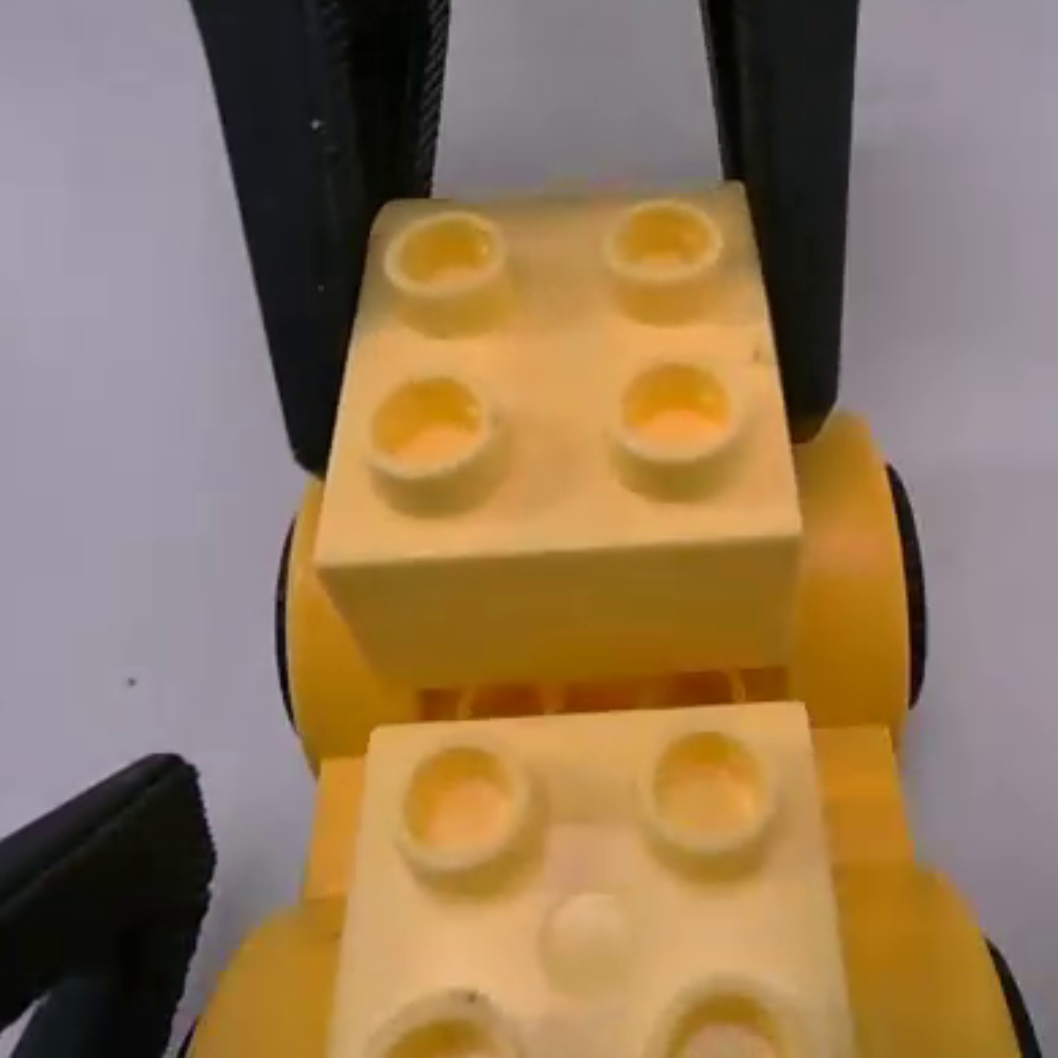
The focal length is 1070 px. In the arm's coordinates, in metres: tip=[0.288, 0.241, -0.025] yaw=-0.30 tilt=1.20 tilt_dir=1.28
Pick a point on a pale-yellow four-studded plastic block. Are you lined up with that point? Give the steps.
Pale-yellow four-studded plastic block: pixel (558, 526)
Going straight down, the gripper lands at: (685, 808)
Error right in the image ≈ -0.008 m
Error up in the image ≈ 0.006 m
Image right, in the arm's axes = (cos(yaw), sin(yaw)) = (cos(-0.30), sin(-0.30)) = (0.955, -0.296)
Image up, in the arm's axes = (-sin(yaw), cos(yaw)) = (0.296, 0.955)
Move = error right × image right + error up × image up = -0.008 × (0.955, -0.296) + 0.006 × (0.296, 0.955) = (-0.006, 0.008) m
Target = tip + move = (0.288, 0.241) + (-0.006, 0.008) = (0.282, 0.249) m
Distance to move = √((-0.006)² + 0.008²) = 0.010 m
Lined up (within 0.02 m)? 0.010 < 0.02, so yes
